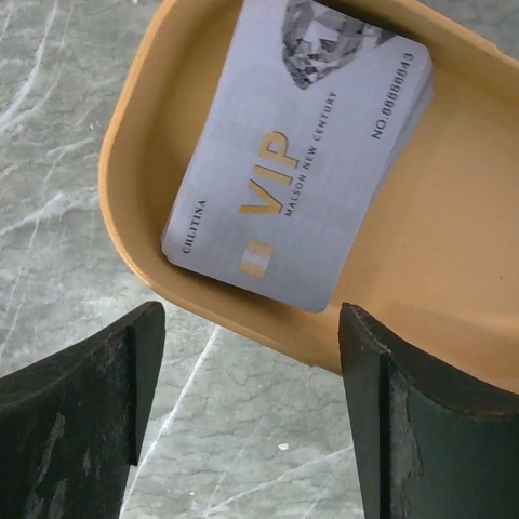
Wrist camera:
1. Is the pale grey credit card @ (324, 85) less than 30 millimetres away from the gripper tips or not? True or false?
false
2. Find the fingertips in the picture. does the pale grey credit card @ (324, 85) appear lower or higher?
higher
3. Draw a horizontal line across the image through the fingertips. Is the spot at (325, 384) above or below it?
below
